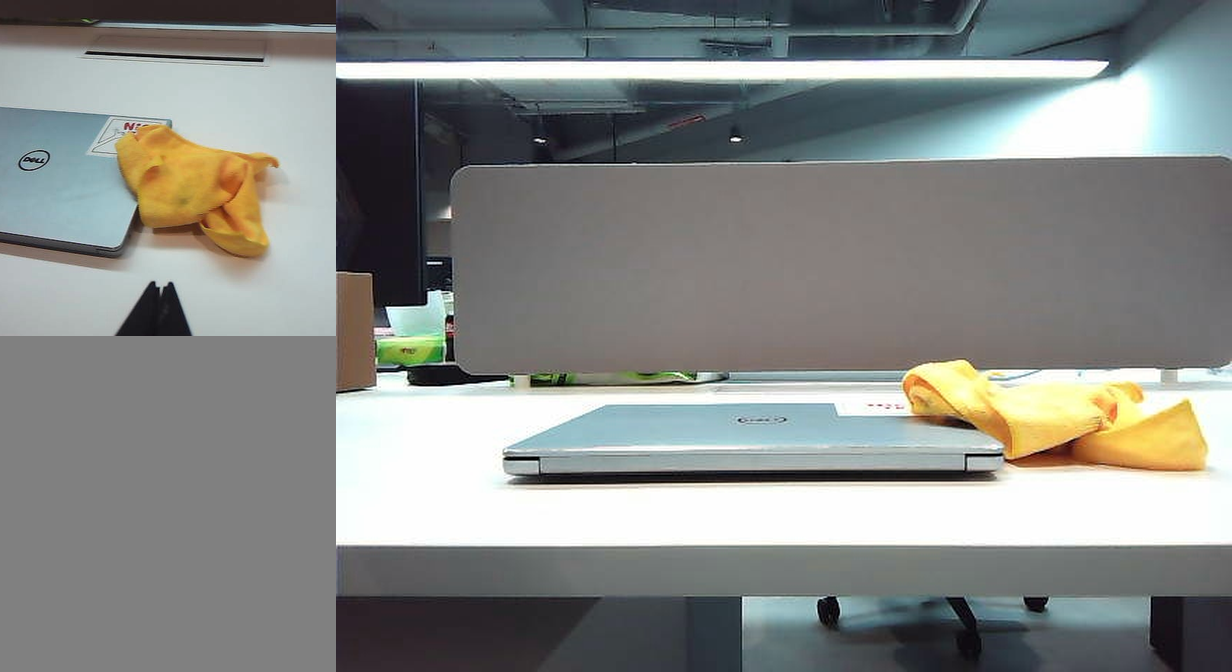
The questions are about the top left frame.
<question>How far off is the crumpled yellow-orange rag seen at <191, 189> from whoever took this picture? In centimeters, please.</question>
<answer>37.8 cm</answer>
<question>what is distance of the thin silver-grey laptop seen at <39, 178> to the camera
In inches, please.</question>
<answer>17.7 in</answer>
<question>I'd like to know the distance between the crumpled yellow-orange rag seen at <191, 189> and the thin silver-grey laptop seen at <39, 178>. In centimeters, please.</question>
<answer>19.9 cm</answer>
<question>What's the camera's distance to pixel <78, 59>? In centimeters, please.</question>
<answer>72.8 cm</answer>
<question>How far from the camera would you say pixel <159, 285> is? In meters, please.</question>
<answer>0.347 m</answer>
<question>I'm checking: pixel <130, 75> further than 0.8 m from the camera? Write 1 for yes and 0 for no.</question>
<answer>0</answer>
